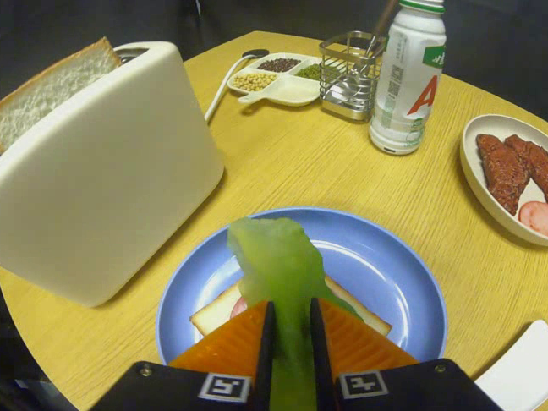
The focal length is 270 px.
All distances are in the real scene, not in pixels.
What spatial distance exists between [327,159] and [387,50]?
0.511ft

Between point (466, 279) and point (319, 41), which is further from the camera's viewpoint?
point (319, 41)

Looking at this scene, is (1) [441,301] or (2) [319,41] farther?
(2) [319,41]

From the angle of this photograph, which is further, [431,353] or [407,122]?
[407,122]

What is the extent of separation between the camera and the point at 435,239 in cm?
22.3

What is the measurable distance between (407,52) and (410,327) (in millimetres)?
273

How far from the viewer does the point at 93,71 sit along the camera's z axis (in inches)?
5.51

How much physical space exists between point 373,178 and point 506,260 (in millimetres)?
182

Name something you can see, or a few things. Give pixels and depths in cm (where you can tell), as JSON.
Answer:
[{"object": "white bottle", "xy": [409, 77], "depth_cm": 20.7}, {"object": "pale green leaf", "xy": [281, 263]}, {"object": "white toaster", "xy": [90, 173], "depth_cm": 15.3}, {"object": "wire holder", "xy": [348, 73]}, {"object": "white tray", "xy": [526, 369]}, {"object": "round wooden table", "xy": [319, 157], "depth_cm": 30.7}]

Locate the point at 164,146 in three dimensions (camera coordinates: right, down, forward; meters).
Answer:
(-0.086, -0.051, 0.195)

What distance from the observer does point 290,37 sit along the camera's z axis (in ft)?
1.803

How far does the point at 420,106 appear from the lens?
9.14 inches

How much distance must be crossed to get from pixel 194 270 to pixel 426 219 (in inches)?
8.68

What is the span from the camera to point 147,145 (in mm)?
182

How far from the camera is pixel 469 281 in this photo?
0.623ft

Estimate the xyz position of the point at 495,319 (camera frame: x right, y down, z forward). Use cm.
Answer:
(19.4, 12.5, 15.9)

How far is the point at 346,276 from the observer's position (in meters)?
0.212

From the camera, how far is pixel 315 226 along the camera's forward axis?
0.748 feet
